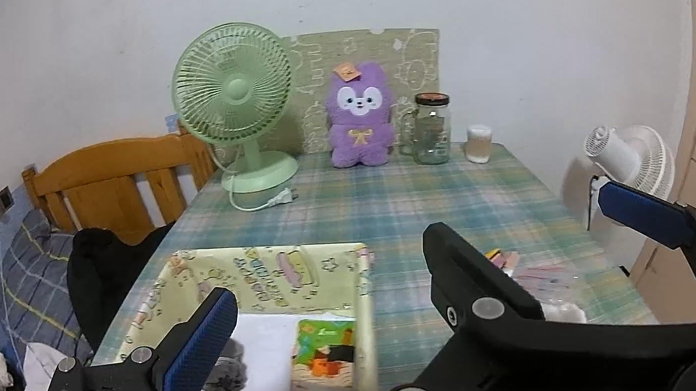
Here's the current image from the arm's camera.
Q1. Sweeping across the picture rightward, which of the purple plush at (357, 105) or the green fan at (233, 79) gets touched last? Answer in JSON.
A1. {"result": "the purple plush"}

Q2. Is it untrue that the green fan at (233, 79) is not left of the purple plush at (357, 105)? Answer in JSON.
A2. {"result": "yes"}

